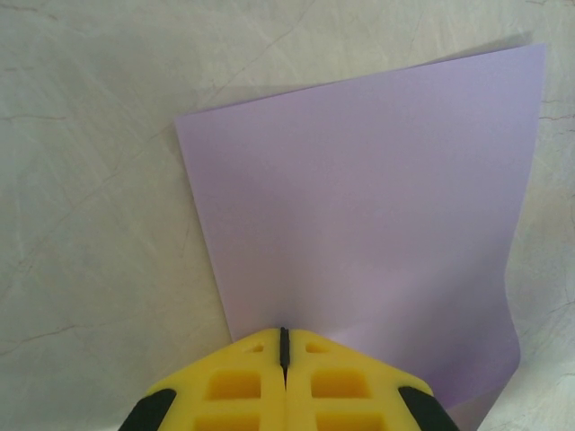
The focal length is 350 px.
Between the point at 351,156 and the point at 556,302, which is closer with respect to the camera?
the point at 351,156

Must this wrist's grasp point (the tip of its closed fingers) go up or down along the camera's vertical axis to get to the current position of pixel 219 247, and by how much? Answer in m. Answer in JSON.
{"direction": "up", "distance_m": 0.028}

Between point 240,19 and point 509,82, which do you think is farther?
point 509,82

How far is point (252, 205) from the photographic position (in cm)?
7.9

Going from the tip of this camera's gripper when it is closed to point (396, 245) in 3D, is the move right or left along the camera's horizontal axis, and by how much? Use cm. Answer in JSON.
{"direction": "right", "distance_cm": 3.2}

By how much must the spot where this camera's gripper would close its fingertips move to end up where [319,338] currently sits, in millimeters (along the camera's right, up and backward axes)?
(8, 6, 10)

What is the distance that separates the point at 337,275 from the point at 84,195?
0.063m

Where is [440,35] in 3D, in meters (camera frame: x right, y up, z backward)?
(0.038, 0.044, -0.085)

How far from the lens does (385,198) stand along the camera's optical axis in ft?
0.306

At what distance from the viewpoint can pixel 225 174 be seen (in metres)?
0.074

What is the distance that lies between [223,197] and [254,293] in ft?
0.084

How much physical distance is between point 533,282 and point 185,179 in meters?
0.138

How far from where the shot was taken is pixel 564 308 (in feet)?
0.501

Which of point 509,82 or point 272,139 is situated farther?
point 509,82

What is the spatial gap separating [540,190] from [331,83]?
0.091m

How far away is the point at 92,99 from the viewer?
0.061 metres

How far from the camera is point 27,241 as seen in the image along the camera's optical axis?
6.3 centimetres

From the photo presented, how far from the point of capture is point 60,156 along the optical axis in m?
0.061

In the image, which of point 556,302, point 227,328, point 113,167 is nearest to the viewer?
point 113,167

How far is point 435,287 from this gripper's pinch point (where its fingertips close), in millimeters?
54

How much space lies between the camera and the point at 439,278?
112 mm

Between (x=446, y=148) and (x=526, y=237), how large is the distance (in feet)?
0.187

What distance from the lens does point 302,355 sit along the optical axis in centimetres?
7.5

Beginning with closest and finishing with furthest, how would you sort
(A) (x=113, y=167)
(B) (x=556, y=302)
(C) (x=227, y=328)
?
(A) (x=113, y=167) → (C) (x=227, y=328) → (B) (x=556, y=302)

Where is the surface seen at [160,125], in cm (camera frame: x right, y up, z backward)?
(-2.3, 1.7, -6.6)

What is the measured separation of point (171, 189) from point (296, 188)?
2.8cm

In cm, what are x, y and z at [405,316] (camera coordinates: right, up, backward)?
(3.9, -3.2, -11.2)
